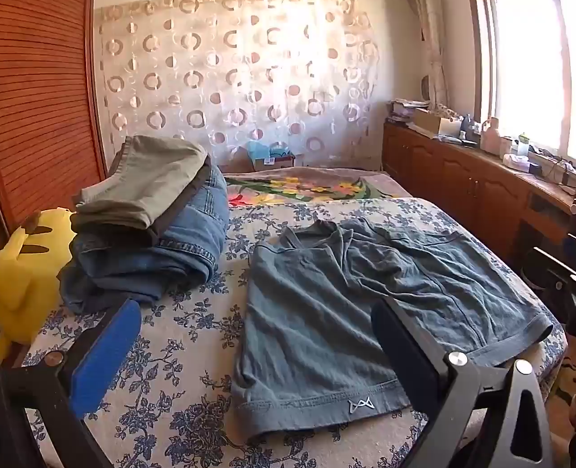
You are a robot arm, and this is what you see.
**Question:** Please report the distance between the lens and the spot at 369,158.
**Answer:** 7.7 ft

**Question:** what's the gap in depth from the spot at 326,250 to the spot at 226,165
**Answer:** 5.9 ft

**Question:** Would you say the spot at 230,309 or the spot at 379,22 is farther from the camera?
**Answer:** The spot at 379,22

